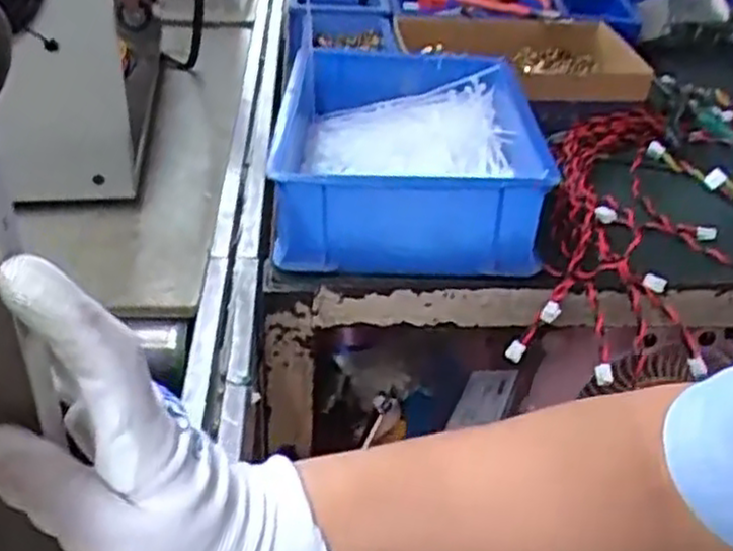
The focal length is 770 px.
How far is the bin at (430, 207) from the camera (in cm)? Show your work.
Edges: (267, 172), (558, 172)
Real span ≈ 25.0 cm
Span in pixels = 558 − 267 = 291 px
Depth = focal length × real span / span in pixels = 770 × 25.0 / 291 = 66.2 cm
